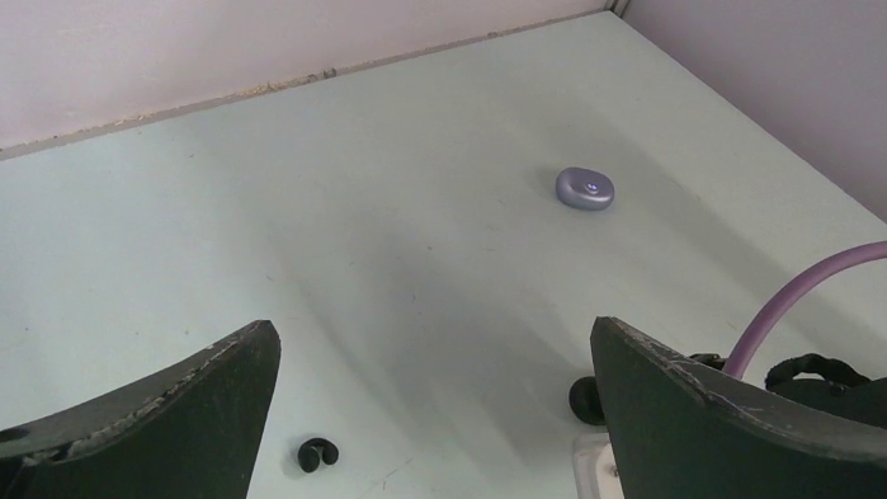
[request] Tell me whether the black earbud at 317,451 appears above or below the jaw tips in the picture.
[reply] In the picture, the black earbud at 317,451 is below the jaw tips.
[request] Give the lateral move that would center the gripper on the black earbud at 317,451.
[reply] Looks like 8.1 cm left.
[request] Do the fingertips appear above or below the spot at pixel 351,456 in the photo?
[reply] The fingertips appear above the spot at pixel 351,456 in the photo.
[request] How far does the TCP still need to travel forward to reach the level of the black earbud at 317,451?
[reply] 5.9 cm.
